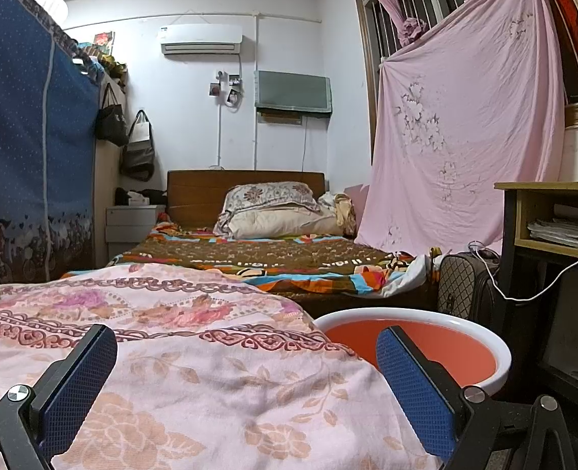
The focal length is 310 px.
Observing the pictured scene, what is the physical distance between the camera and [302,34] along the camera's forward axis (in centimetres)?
280.0

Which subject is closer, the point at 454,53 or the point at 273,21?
the point at 454,53

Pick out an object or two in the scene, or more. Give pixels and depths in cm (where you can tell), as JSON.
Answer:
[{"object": "wooden desk", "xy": [575, 223]}, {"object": "checked bag", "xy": [466, 287], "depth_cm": 79.2}]

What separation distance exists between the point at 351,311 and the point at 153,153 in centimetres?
258.6

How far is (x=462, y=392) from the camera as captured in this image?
6.9 cm

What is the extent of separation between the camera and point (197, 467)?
10.9cm

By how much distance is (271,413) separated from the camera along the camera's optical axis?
0.17 meters

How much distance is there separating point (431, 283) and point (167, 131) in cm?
254.3

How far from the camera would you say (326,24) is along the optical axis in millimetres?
2708

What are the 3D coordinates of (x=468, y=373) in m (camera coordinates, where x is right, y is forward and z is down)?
(0.263, 0.360, 0.191)

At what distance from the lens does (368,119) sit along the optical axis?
2114 millimetres

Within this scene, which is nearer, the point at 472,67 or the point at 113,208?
the point at 472,67

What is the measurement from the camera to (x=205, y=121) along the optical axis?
2.67 m

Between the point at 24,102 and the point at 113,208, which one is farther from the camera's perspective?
the point at 113,208

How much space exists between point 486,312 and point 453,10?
1.47m

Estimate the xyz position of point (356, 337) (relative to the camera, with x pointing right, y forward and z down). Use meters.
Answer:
(0.109, 0.462, 0.157)

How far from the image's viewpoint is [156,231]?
6.764 ft

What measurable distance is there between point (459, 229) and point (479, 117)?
0.50m
